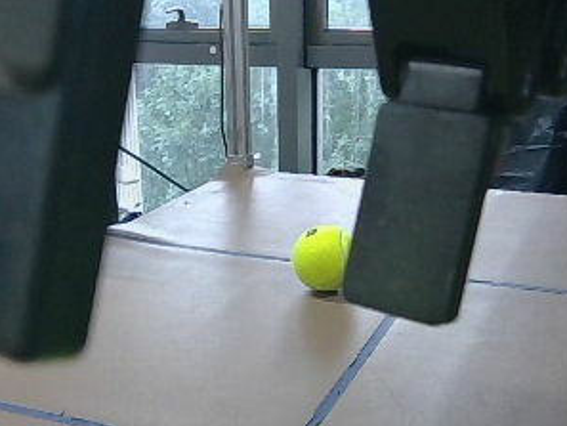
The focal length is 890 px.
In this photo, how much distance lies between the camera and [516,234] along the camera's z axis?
1.093 metres

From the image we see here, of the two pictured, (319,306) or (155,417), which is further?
(319,306)

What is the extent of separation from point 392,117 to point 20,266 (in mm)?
118

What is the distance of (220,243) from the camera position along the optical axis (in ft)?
3.491

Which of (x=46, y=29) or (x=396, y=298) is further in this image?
(x=396, y=298)

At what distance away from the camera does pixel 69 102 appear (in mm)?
145

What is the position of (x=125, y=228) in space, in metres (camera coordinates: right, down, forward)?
(-0.200, 0.020, 1.121)

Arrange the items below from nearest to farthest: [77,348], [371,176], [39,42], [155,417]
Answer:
[39,42] → [77,348] → [371,176] → [155,417]

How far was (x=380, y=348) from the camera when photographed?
765 millimetres

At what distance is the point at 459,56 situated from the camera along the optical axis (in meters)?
0.224

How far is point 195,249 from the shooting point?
105.1cm

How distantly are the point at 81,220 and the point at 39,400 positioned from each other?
56.7 centimetres

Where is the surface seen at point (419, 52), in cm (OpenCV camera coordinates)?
(3.5, -4.1, 23.0)

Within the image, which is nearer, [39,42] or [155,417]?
[39,42]

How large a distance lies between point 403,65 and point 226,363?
0.536 m

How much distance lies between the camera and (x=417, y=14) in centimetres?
22.1

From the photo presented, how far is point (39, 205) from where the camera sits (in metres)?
0.149

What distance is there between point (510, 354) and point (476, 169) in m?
0.559

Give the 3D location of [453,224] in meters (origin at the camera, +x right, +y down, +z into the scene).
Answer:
(0.044, 0.003, 0.231)

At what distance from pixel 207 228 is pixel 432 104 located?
906 millimetres

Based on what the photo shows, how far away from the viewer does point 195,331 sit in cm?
80.7

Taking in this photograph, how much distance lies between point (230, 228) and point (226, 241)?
5.6 centimetres

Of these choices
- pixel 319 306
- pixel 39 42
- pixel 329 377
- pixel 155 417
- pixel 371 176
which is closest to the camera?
pixel 39 42
